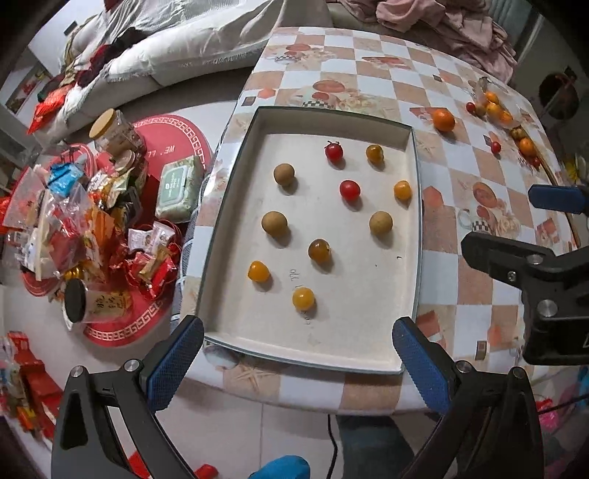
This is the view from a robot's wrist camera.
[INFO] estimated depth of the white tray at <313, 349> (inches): 8.6
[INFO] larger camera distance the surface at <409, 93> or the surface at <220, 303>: surface at <409, 93>
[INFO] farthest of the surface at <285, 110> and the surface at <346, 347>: surface at <285, 110>
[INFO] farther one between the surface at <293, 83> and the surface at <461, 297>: surface at <293, 83>
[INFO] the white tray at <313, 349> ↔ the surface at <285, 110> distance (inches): 11.5
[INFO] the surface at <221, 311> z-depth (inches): 9.3
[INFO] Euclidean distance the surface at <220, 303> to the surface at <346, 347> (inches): 5.6
